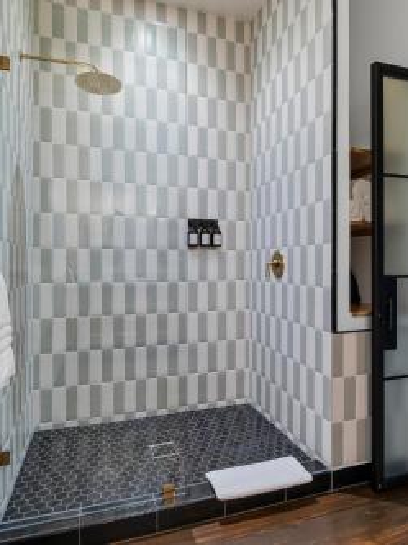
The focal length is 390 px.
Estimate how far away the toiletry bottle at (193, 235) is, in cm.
267.2
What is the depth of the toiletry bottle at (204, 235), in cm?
269.3
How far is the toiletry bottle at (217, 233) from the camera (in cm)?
272.4
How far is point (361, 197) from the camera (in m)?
2.023
